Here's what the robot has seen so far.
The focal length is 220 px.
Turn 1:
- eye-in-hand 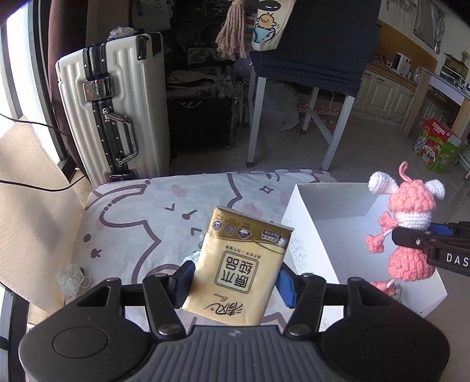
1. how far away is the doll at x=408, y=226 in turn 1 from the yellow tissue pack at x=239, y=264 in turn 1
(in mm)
Estimated: 171 mm.
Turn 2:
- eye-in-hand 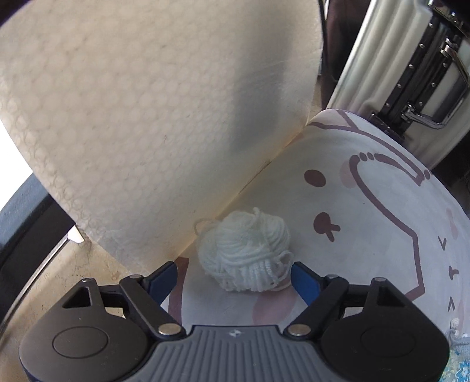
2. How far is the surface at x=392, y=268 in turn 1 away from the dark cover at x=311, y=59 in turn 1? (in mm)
About 655 mm apart.
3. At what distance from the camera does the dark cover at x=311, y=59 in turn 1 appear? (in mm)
The depth is 533 mm.
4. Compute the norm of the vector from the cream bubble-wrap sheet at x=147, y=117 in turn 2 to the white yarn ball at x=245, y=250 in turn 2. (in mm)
approx 93 mm
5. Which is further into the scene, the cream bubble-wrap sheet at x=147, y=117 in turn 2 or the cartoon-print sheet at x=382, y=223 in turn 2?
Probably the cartoon-print sheet.
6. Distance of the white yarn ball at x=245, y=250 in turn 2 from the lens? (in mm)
About 132 mm from the camera.
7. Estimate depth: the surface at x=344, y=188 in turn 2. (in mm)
Its depth is about 217 mm.
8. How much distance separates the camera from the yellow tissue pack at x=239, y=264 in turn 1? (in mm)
It's 128 mm away.
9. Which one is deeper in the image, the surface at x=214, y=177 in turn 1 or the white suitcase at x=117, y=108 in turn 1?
The surface at x=214, y=177 in turn 1 is deeper.
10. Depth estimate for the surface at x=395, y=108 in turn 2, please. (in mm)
It's roughly 247 mm from the lens.
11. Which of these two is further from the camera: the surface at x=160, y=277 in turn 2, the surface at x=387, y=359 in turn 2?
The surface at x=160, y=277 in turn 2.
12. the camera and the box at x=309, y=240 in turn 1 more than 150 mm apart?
yes
